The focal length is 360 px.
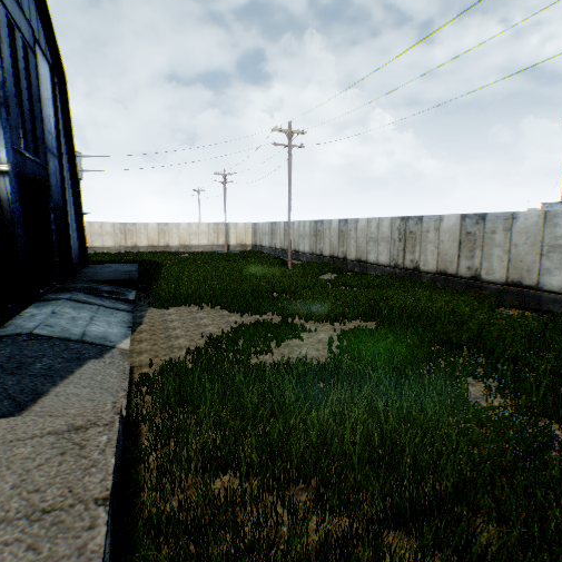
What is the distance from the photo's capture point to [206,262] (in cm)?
2981

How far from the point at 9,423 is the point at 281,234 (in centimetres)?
3393

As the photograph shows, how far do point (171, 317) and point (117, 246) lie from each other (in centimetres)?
3377

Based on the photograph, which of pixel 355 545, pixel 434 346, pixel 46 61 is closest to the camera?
pixel 355 545

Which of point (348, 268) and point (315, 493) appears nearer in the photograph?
point (315, 493)

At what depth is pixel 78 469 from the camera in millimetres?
3731

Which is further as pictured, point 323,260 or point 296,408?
point 323,260

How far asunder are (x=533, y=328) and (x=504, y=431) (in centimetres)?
660

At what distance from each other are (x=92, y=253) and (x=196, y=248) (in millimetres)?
11814

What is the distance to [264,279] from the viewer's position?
61.1ft

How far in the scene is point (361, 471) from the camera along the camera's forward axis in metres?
4.34

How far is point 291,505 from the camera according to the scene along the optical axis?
12.8 feet

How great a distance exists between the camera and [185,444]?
5.11 meters

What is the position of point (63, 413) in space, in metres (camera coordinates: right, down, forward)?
(-2.98, 1.81, 4.86)

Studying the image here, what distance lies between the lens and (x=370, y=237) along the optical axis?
2291 centimetres

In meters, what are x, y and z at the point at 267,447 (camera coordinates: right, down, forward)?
(-0.18, 2.26, 4.79)

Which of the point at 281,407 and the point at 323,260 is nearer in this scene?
the point at 281,407

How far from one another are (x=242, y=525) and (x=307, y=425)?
5.57 feet

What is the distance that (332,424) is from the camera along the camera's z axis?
4.80 m

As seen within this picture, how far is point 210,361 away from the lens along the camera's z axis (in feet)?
26.6

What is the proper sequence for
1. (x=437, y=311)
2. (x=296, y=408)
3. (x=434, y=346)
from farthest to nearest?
(x=437, y=311) > (x=434, y=346) > (x=296, y=408)

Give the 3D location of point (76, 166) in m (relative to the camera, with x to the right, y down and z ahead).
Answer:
(-12.55, -7.02, 21.91)

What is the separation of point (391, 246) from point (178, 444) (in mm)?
18383
